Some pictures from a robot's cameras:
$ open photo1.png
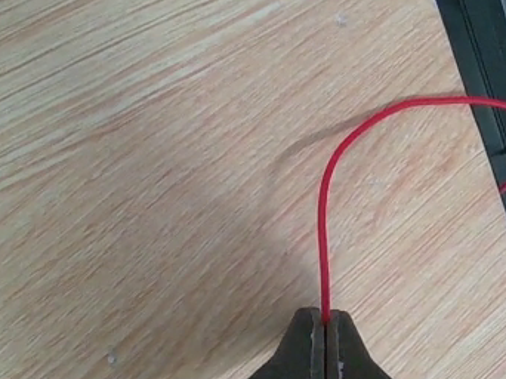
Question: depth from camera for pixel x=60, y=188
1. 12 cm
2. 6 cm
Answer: 1

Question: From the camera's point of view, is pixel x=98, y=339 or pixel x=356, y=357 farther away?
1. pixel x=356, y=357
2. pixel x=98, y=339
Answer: 2

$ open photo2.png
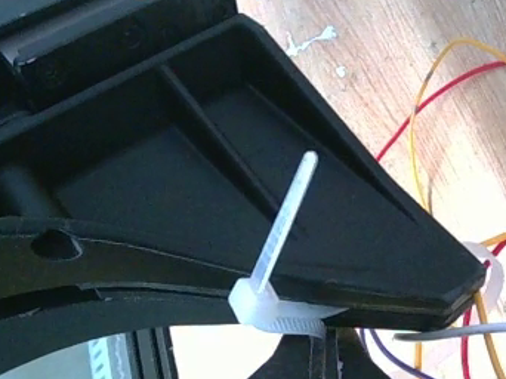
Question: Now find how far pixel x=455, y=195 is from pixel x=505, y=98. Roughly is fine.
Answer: 4 cm

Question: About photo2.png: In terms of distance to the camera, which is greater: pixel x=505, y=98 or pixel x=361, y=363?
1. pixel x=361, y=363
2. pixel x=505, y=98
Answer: 2

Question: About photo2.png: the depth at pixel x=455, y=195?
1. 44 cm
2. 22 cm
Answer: 2

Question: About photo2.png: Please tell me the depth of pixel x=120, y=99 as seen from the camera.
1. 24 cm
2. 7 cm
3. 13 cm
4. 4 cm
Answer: 3

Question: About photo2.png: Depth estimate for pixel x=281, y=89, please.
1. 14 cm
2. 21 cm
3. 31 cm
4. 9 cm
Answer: 1

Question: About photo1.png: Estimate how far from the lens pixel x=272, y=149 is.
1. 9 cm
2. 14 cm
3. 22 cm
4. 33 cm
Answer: 2

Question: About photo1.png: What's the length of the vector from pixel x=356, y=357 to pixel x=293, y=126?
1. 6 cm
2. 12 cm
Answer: 1

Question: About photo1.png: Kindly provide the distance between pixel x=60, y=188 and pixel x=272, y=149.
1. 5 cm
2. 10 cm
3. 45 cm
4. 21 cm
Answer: 1

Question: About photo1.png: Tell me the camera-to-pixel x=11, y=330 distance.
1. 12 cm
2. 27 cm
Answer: 1

